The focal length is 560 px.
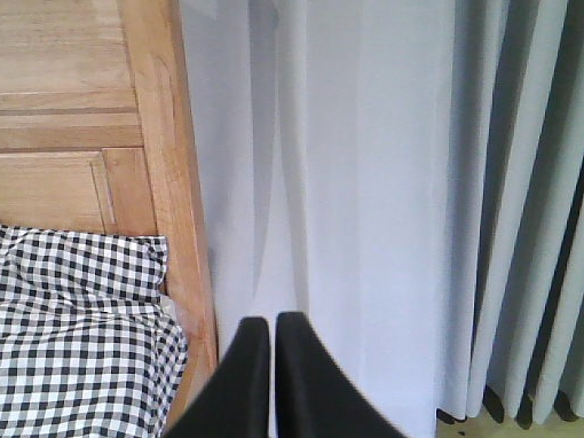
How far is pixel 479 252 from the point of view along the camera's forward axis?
1.117m

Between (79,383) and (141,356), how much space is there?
7.7cm

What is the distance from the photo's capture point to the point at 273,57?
889mm

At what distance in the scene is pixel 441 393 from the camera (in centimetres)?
126.4

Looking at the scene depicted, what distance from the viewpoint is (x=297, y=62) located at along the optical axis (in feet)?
2.734

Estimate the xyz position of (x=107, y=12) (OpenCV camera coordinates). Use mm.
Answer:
(-236, -265, 719)

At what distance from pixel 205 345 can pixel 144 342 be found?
0.206 metres

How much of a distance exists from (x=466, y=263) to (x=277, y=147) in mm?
441

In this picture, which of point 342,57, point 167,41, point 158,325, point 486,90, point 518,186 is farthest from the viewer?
point 518,186

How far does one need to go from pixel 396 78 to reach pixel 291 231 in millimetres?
298

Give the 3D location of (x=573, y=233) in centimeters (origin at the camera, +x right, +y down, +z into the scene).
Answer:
(52.2, 2.6, 108.9)

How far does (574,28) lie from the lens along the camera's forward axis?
950mm

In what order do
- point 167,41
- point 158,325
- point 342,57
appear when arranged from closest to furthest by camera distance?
point 167,41, point 158,325, point 342,57

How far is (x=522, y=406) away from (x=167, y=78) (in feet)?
3.613

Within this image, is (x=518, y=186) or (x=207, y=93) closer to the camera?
(x=207, y=93)

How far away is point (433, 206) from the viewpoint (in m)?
0.947

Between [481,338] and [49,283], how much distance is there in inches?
33.16

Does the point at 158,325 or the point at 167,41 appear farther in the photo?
the point at 158,325

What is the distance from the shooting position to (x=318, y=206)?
92.3cm

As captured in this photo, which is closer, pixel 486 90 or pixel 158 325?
pixel 158 325

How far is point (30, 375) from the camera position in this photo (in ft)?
2.131

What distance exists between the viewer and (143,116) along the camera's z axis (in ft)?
2.473

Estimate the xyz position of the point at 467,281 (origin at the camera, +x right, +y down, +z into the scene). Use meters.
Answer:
(0.340, 0.121, 1.122)
